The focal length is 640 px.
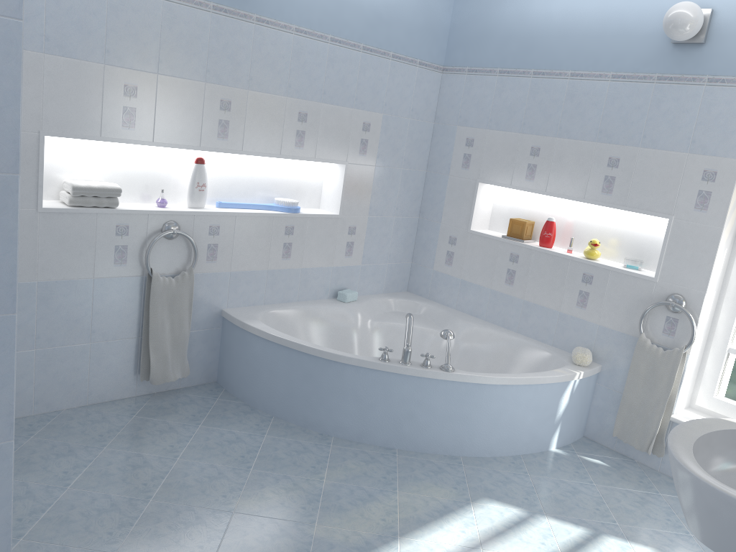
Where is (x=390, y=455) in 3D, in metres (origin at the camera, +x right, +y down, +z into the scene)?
(0.11, 0.89, 3.18)

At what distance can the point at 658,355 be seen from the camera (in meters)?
3.33

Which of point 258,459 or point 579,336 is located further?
point 579,336

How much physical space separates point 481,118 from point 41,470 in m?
3.16

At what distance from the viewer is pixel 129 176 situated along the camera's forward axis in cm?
327

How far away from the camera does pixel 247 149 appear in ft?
11.4

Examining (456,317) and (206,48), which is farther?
(456,317)

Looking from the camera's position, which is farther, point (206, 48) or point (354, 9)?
point (354, 9)

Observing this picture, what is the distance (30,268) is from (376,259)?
2.19 metres

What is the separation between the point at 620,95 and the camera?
347 cm

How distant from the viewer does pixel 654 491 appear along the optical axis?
3.20 metres

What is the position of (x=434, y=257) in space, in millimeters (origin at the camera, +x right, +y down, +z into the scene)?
(469, -129, 4494)

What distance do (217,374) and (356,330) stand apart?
90cm

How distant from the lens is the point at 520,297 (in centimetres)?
400

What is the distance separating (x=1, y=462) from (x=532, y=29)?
3541 mm

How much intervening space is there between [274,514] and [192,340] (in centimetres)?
131

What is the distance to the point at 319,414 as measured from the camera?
3285 millimetres

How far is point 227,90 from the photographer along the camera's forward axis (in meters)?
3.31

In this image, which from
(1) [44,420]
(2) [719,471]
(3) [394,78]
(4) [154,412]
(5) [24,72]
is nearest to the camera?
(2) [719,471]

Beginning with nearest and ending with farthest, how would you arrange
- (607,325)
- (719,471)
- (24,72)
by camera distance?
(719,471), (24,72), (607,325)

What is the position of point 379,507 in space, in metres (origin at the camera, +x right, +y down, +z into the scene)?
(0.05, 0.99, 2.72)

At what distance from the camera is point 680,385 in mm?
3321

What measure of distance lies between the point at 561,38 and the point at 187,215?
92.8 inches
